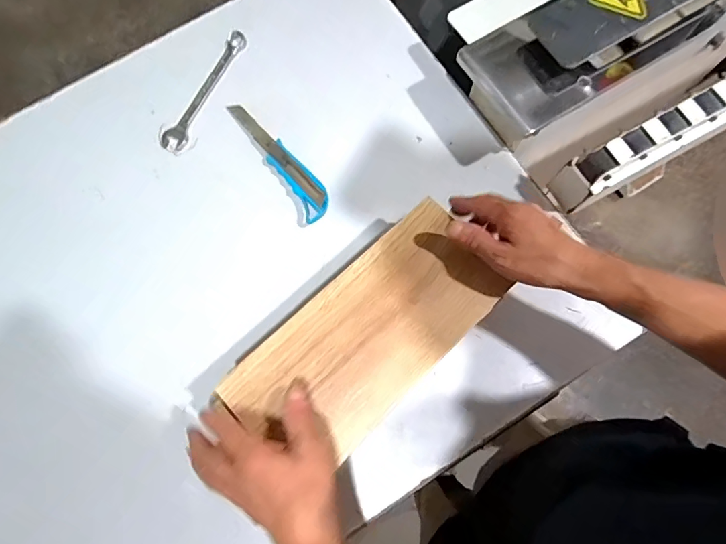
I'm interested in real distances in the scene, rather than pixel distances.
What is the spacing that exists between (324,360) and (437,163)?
12.04 inches

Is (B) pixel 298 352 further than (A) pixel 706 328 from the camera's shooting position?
Yes

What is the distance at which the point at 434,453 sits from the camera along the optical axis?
49.8 cm

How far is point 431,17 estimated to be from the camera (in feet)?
2.294

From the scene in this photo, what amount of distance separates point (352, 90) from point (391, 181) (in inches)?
5.91

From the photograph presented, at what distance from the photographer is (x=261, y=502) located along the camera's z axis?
35.6 centimetres

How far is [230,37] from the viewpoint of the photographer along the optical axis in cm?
63.0

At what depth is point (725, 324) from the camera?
0.342m

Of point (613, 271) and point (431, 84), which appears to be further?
point (431, 84)

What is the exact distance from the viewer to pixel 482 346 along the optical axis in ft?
1.718

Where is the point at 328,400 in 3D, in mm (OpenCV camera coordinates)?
(-34, 127, 430)

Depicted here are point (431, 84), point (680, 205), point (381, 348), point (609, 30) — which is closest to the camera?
point (381, 348)

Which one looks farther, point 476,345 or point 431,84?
point 431,84

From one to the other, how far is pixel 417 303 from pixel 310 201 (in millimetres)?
206

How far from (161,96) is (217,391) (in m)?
0.440

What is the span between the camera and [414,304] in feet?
1.469

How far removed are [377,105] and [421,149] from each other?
0.310 feet

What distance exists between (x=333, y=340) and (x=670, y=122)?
454 mm

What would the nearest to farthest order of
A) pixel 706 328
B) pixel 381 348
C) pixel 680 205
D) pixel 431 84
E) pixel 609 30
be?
pixel 706 328
pixel 381 348
pixel 609 30
pixel 431 84
pixel 680 205

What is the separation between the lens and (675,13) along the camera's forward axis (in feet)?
1.711

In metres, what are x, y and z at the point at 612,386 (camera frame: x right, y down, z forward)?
(0.814, 0.376, 1.416)

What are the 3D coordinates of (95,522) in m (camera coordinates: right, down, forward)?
(-0.318, 0.298, 0.516)

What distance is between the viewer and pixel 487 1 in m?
0.562
